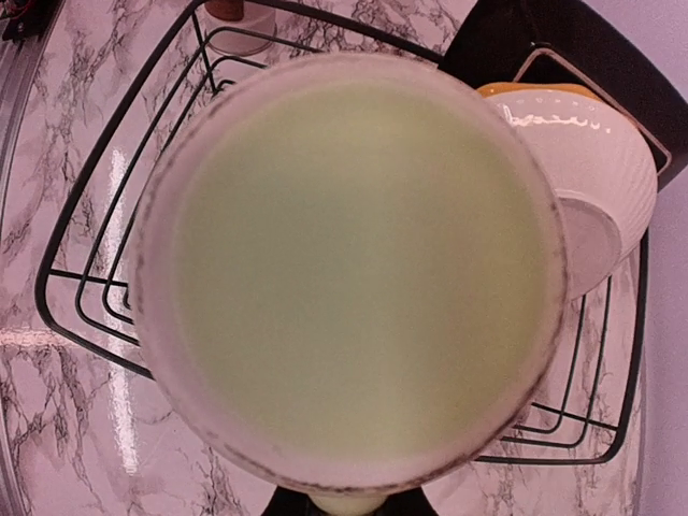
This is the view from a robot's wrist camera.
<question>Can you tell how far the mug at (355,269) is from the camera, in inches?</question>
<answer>Looks like 2.4 inches.</answer>
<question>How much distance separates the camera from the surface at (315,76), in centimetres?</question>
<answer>Somewhere near 6.3 centimetres.</answer>
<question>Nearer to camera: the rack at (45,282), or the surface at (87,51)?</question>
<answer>The rack at (45,282), it seems.</answer>
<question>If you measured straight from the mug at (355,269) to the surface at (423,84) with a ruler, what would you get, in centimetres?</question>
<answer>Around 3.7 centimetres, point to point.</answer>
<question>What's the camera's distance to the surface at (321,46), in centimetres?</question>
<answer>34.7 centimetres, roughly.</answer>
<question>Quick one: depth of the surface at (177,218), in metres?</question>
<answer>The camera is 0.062 metres from the surface at (177,218).</answer>
